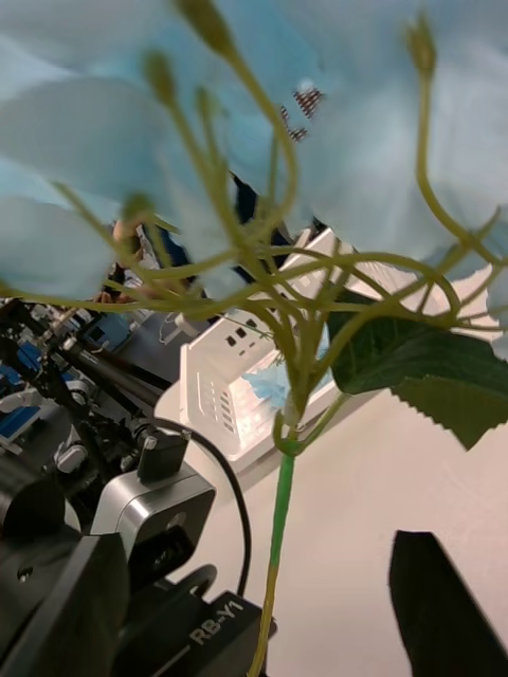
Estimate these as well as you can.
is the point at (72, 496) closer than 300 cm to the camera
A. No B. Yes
B
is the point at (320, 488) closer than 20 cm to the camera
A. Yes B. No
B
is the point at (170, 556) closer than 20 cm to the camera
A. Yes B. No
A
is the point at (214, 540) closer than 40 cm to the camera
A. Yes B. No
B
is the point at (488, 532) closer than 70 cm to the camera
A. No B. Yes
B
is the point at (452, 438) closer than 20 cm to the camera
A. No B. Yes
A
